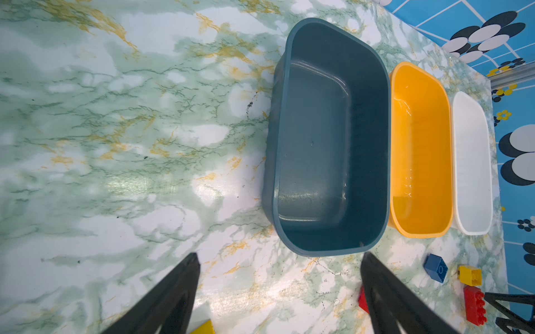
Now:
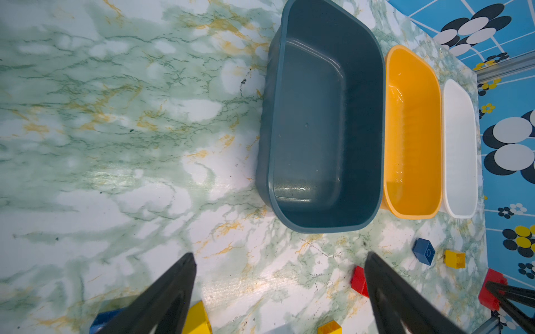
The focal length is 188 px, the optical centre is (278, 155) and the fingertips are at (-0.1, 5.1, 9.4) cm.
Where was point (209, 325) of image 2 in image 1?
out of view
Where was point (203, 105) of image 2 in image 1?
[211, 130]
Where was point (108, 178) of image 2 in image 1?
[124, 203]
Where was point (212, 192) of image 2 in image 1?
[220, 213]
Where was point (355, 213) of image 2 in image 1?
[361, 232]
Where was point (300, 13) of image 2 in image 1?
[304, 37]
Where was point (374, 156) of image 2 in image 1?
[379, 174]
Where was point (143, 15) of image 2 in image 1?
[156, 49]
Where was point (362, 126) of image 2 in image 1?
[368, 143]
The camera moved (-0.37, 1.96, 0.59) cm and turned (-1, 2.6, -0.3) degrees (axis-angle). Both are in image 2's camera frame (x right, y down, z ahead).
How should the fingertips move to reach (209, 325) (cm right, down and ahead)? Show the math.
In image 1: out of view, so can't triangulate
Depth ~ 19.1 cm
Right of the camera ~ -7.1 cm
Down from the camera ~ 16.3 cm
From the fingertips = (right, down, depth) - fingertips = (-7.1, 16.3, 19.1) - (-0.1, 5.1, 9.4) = (-7.0, 11.2, 9.7) cm
Would closing now pinch that exact spot? no
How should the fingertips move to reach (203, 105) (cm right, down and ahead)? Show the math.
In image 1: (211, 130)
Lens distortion: small, but non-square pixels can throw off triangulation
Depth ~ 20.7 cm
Right of the camera ~ -8.4 cm
Down from the camera ~ -5.1 cm
From the fingertips = (right, down, depth) - fingertips = (-8.4, -5.1, 20.7) - (-0.1, 5.1, 9.4) = (-8.3, -10.2, 11.3) cm
Would closing now pinch that exact spot? no
